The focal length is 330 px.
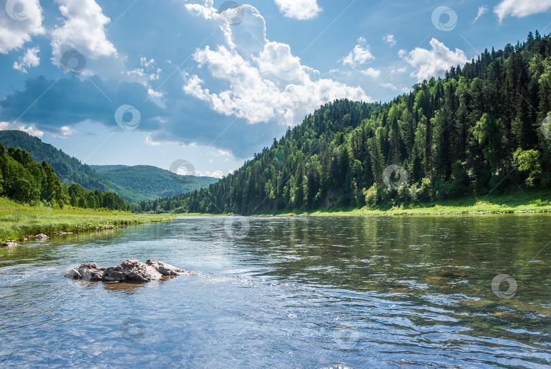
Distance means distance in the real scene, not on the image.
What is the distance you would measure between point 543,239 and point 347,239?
15606 millimetres

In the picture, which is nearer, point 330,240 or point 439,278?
point 439,278

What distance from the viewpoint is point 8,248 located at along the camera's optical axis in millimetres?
30234

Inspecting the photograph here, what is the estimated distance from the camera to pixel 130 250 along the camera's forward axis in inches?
1161

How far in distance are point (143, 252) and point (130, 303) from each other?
15.8 meters

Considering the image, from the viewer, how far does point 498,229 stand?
34031mm

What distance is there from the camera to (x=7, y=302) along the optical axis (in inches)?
501

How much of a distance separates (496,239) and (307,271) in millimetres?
18378

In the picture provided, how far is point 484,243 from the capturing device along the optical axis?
24.8 m

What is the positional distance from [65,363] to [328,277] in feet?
37.6

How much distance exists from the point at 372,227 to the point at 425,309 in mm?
40649

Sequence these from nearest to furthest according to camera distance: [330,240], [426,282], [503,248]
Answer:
[426,282] → [503,248] → [330,240]

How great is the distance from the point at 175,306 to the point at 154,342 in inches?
133

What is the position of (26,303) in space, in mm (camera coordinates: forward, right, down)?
(12547, -9446, 4536)

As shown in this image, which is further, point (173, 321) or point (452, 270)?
point (452, 270)

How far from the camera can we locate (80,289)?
1513 centimetres

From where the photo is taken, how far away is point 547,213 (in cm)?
5756

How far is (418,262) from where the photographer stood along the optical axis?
62.2 ft

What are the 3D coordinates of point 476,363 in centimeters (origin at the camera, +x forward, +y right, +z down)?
(698, 425, 378)

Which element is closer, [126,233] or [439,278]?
[439,278]

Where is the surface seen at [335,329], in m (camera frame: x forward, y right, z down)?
(9.31, 1.68, 4.10)

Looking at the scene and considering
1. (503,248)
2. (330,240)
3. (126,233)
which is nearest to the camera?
(503,248)

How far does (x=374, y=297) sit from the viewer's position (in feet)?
40.8
